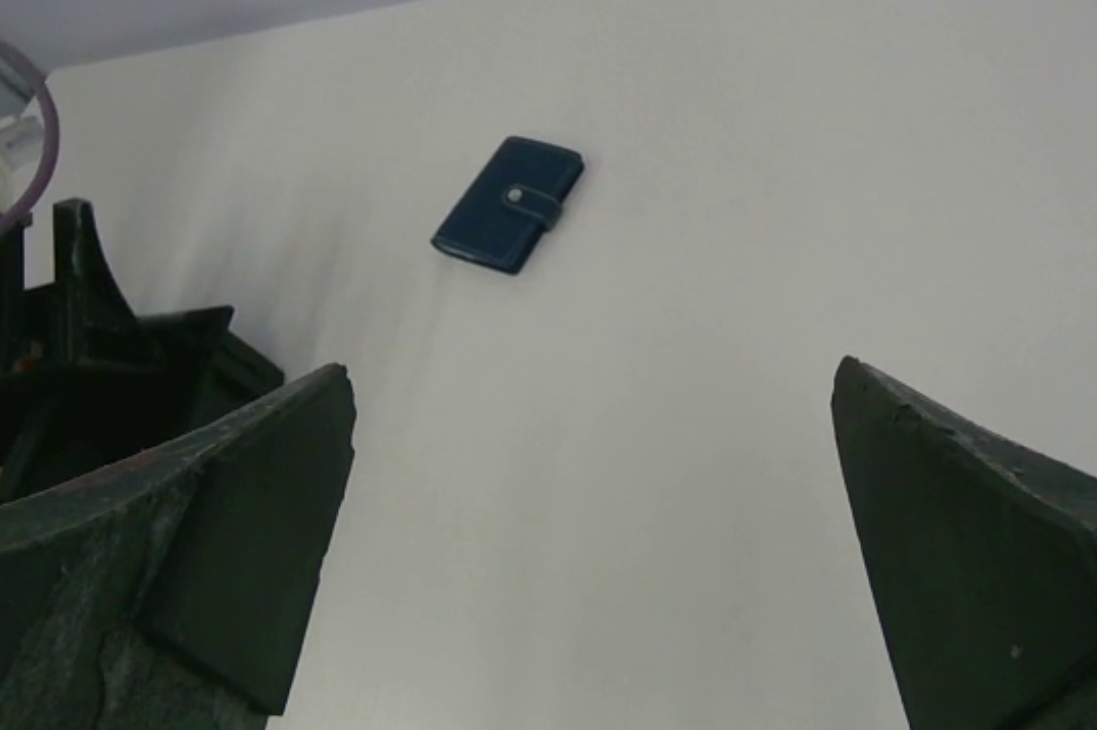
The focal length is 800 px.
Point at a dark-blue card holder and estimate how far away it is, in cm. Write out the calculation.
Location: (508, 206)
Opposite edges: (469, 262), (555, 148)
Span in the image = sqrt((555 - 469)^2 + (262 - 148)^2) = 143 px
Actual span: about 10.6 cm
Distance = focal length * actual span / span in the image = 800 * 10.6 / 143 = 59.3 cm
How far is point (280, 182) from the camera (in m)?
0.69
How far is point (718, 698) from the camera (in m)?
0.38
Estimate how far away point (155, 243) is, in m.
0.69
